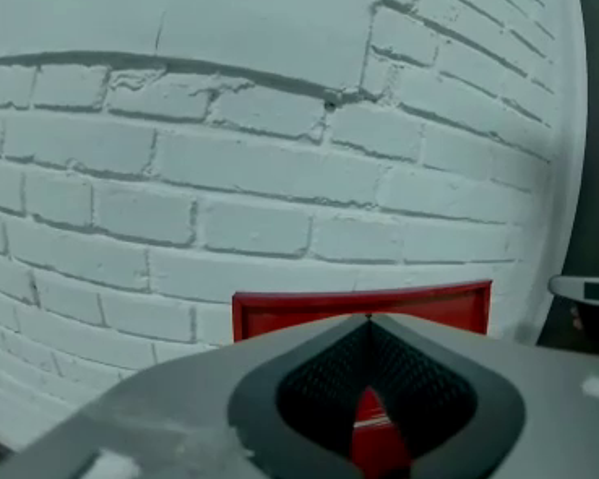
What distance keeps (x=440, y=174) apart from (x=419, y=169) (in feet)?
0.11

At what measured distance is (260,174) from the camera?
0.805ft

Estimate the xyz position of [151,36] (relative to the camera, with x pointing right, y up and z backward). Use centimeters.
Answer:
(-16.4, 19.1, -18.6)

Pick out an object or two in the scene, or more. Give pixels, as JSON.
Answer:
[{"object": "red lid", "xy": [281, 314]}]

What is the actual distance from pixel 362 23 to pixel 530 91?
0.997ft

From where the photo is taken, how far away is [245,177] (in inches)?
9.66

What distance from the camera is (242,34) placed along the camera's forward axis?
194mm

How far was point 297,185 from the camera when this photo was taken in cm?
25.2

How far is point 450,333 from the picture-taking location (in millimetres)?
87

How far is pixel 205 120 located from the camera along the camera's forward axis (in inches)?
8.81

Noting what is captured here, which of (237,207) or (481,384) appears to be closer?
(481,384)

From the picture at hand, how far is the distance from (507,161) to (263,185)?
1.129 feet

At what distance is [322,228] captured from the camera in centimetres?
27.0

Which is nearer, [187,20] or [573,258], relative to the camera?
[187,20]

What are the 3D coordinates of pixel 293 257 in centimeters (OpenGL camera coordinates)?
(-0.7, -2.0, -27.7)

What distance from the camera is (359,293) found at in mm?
291

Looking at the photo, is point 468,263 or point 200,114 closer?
point 200,114

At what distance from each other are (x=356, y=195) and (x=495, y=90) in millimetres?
262
